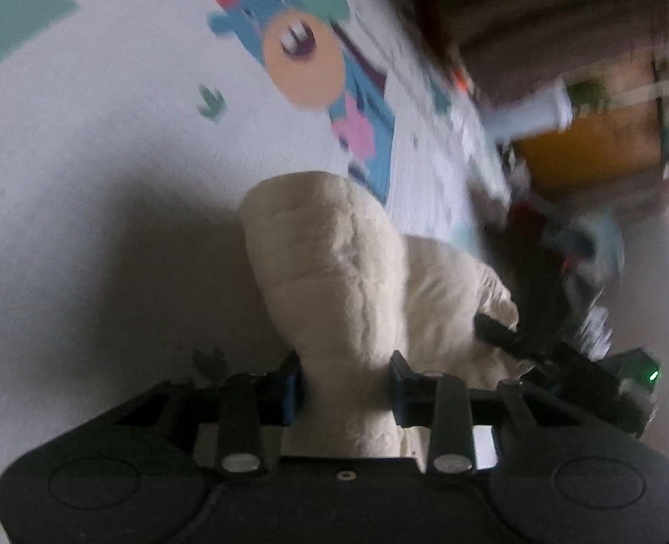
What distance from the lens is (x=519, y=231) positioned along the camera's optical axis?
0.65m

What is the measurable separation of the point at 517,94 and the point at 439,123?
0.22 meters

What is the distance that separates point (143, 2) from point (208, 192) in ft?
0.47

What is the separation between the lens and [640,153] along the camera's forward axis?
1335 millimetres

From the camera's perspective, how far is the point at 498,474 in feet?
0.17

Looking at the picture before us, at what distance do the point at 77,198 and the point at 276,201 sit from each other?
0.291ft

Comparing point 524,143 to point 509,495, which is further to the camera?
point 524,143

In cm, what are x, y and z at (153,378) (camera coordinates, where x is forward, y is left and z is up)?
(13.5, 7.8, -4.5)

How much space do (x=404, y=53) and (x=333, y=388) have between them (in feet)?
2.18

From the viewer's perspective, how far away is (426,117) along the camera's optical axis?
22.34 inches

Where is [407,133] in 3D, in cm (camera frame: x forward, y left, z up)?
(45.8, -9.8, 18.9)

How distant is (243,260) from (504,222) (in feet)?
2.21

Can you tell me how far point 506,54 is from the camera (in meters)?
0.66

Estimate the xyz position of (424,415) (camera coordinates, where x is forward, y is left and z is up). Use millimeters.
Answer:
(96, -26, -41)

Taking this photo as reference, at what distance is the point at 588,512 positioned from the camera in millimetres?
38

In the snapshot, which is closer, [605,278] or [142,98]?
[142,98]

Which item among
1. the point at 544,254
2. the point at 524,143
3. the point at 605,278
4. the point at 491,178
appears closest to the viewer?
the point at 544,254

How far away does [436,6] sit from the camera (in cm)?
79.4

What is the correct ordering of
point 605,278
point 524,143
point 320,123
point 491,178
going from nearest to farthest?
point 320,123, point 491,178, point 605,278, point 524,143

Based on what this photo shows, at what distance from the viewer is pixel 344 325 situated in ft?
0.42

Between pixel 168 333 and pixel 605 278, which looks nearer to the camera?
pixel 168 333

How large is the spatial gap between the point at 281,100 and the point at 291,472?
25.7 cm

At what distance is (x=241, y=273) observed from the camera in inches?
7.45
